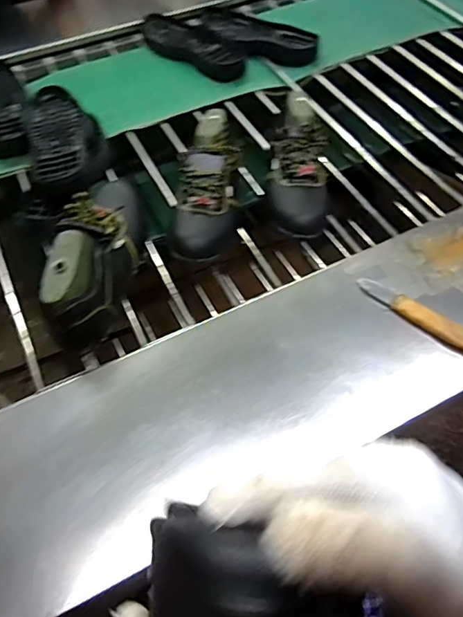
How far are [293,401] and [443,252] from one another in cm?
31.5

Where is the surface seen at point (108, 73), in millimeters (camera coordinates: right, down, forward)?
(-265, -505, 1086)

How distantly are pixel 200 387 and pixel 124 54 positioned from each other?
864 millimetres

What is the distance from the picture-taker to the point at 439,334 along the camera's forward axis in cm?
61.0

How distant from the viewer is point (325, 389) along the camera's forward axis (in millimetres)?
578

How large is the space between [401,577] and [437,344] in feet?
1.593

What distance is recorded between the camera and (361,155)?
888 mm

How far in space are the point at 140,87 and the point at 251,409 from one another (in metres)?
0.767

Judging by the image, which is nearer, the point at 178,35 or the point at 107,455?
the point at 107,455

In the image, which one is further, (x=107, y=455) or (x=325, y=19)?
(x=325, y=19)

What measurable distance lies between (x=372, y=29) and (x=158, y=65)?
551mm

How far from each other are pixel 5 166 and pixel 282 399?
659 millimetres

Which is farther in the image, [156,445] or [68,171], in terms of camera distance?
[68,171]

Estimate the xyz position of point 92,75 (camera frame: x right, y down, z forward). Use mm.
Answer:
(-299, -502, 1086)

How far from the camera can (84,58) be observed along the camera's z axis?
43.73 inches

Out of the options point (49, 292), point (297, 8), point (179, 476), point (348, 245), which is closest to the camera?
point (179, 476)

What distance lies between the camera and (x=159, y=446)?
0.541m

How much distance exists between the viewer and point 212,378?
59.2cm

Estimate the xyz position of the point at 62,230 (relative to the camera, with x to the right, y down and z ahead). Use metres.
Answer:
(-0.218, -0.100, 0.649)

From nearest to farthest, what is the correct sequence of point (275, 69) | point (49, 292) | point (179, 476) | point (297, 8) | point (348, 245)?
1. point (179, 476)
2. point (49, 292)
3. point (348, 245)
4. point (275, 69)
5. point (297, 8)

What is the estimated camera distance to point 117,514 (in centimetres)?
50.4

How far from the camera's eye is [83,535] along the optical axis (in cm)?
49.4

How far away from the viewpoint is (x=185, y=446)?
54.2cm
